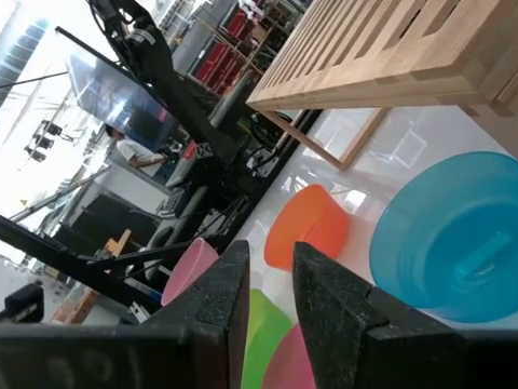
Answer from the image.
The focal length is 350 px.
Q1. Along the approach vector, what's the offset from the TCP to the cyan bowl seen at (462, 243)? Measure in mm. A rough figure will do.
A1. 143 mm.

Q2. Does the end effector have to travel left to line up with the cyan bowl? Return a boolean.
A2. False

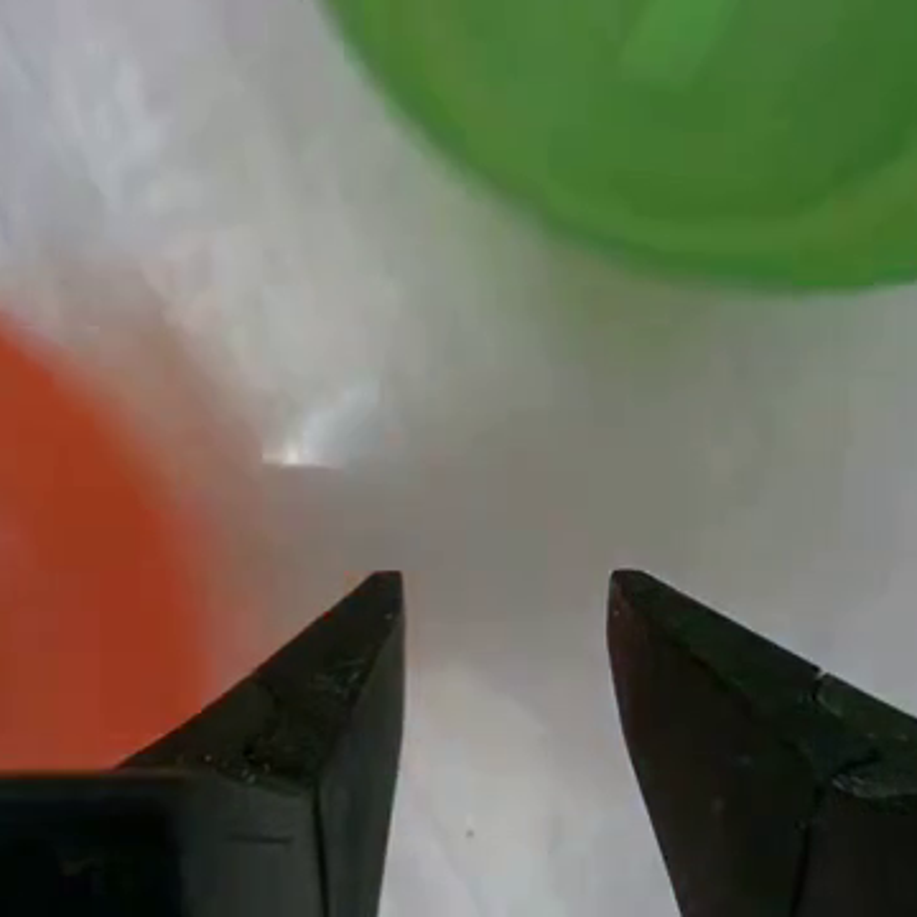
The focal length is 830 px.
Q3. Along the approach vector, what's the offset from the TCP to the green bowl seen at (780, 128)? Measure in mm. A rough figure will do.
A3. 41 mm.

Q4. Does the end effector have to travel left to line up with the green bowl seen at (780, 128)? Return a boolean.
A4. False

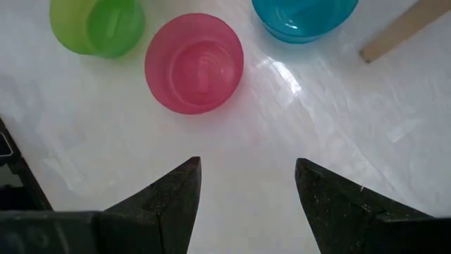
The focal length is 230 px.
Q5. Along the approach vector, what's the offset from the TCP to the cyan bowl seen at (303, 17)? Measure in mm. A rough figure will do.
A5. 234 mm.

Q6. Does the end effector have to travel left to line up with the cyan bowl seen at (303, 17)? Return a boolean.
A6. False

